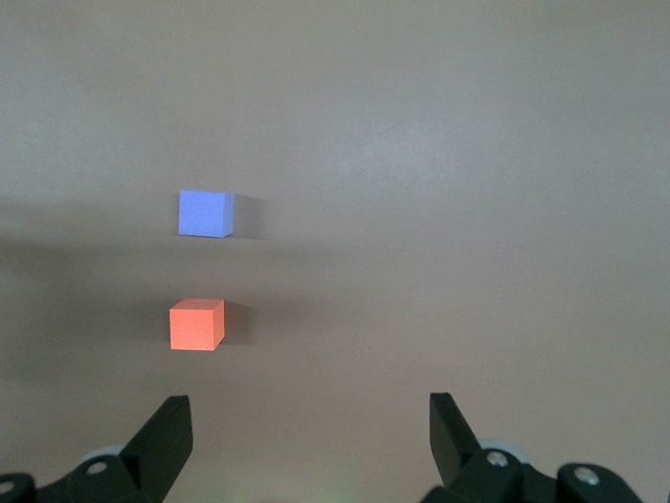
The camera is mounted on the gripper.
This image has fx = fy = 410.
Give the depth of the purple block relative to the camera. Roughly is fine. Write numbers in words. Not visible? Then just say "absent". Five hundred forty-seven millimetres
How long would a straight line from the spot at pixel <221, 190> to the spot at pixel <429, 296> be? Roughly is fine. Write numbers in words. Three hundred fifty-five millimetres
